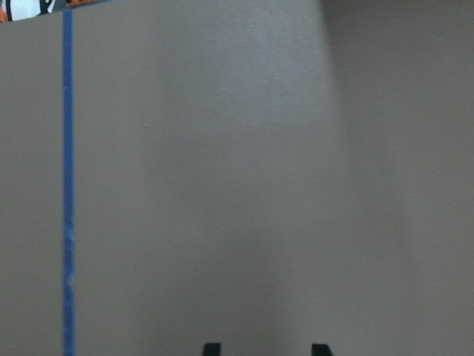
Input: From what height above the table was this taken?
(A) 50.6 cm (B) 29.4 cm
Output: B
